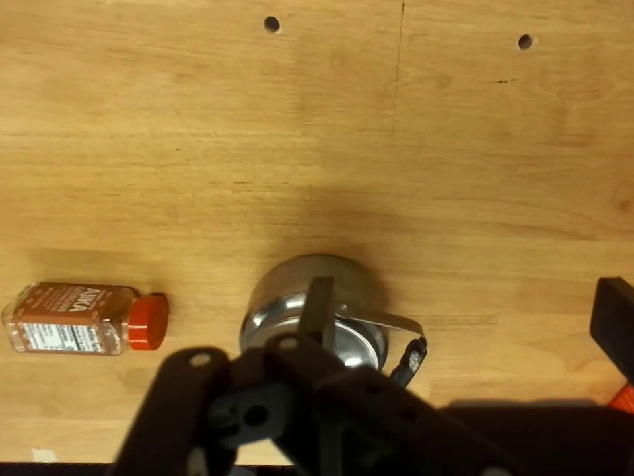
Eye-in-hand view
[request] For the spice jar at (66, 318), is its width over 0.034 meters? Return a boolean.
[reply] True
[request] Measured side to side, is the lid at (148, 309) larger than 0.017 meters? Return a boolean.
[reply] True
